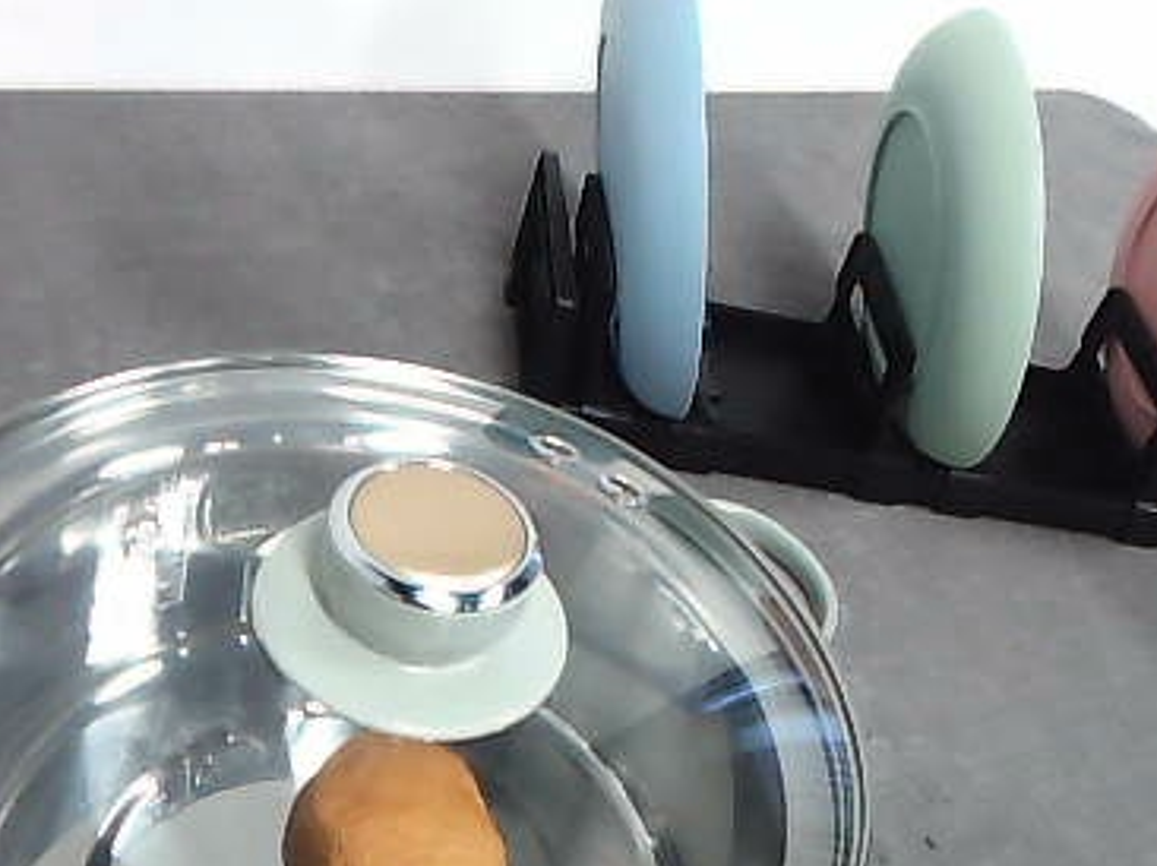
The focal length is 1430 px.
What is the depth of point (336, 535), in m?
0.30
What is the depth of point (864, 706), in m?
0.60
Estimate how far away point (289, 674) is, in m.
0.30
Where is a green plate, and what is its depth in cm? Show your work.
Location: (956, 181)
Opposite edges: (956, 17), (956, 466)
Size in the image = 466 - 17 = 449 px
True size ≈ 19.5 cm
Depth = focal length × true size / size in the image = 1430 × 19.5 / 449 = 62.1 cm
